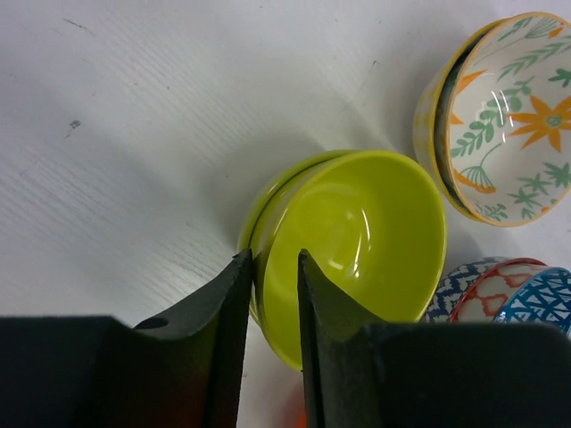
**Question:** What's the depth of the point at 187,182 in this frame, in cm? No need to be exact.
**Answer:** 20 cm

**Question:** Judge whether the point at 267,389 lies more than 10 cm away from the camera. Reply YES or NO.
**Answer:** YES

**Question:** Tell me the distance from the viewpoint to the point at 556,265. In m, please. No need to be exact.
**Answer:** 0.34 m

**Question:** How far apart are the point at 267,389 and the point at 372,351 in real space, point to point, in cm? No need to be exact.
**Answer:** 25 cm

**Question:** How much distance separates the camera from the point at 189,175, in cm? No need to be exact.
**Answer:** 20 cm

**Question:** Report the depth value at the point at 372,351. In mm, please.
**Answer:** 35 mm

